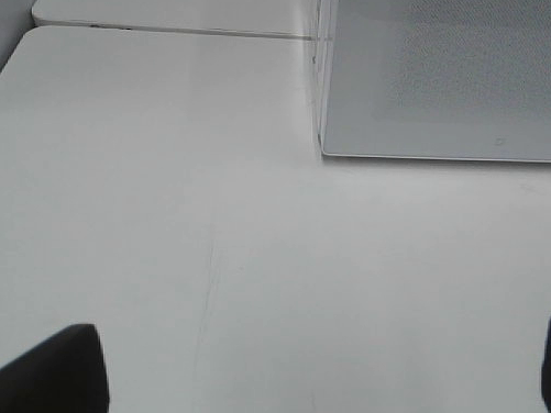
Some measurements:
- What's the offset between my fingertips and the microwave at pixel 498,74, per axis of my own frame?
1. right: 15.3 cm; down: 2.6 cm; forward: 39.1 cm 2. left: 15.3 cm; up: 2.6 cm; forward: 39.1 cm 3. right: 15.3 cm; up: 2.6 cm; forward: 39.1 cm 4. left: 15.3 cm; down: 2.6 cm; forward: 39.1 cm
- 3
